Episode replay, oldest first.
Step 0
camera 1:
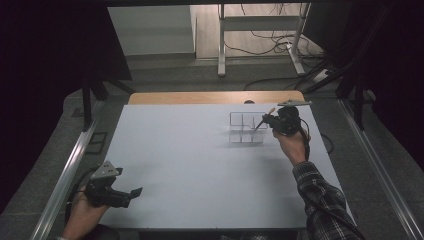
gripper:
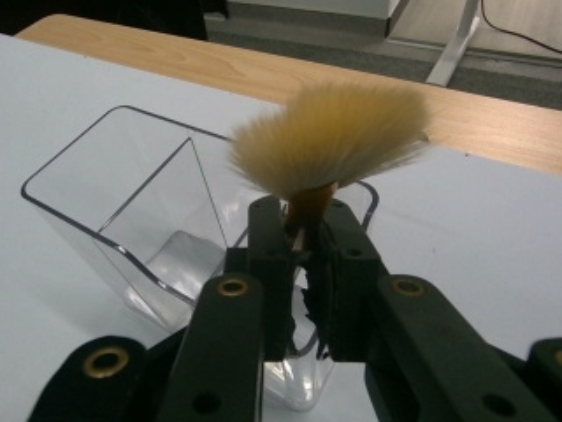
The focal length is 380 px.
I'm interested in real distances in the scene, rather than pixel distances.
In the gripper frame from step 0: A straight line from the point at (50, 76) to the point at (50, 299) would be eleven inches long.
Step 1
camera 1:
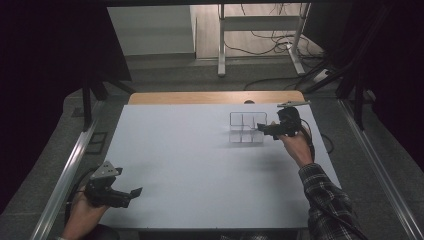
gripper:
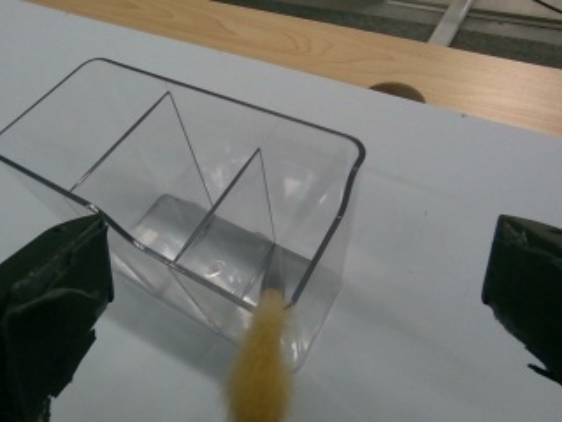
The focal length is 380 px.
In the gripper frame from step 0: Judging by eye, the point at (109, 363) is two inches from the camera.
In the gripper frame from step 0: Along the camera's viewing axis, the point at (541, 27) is sixty inches out.
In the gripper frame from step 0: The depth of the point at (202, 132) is six inches.
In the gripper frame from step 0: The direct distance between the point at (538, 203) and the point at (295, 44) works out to sixty-one inches.
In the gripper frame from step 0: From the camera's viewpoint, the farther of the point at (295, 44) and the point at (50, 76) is the point at (295, 44).
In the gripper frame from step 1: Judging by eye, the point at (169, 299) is eight inches from the camera.
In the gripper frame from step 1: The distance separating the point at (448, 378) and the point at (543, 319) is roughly five inches.
